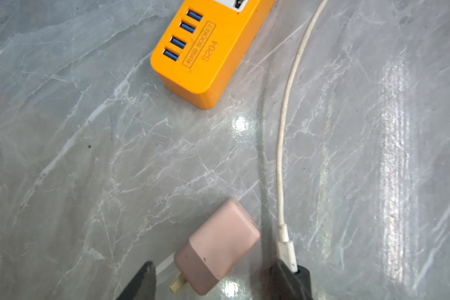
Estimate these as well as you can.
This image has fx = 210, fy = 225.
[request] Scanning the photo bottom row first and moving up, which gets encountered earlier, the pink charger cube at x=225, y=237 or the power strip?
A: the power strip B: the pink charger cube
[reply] B
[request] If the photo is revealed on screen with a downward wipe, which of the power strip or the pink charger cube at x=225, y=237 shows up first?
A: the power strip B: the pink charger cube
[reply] A
